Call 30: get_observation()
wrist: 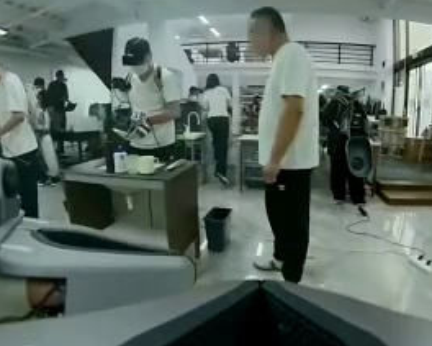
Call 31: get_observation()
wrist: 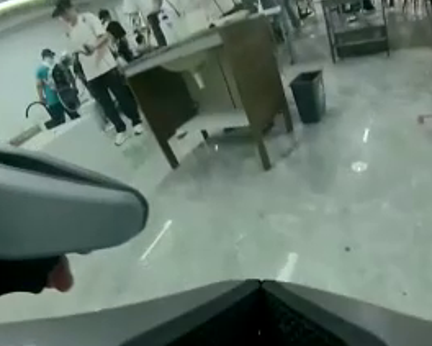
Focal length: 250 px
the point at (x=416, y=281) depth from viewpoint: 0.5 m
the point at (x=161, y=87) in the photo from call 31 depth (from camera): 1.6 m
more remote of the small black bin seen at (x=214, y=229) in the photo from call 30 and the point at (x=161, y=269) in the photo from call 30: The small black bin seen at (x=214, y=229) in the photo from call 30
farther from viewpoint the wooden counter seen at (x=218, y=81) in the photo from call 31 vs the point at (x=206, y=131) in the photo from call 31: The point at (x=206, y=131) in the photo from call 31
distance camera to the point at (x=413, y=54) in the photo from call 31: 1.9 m
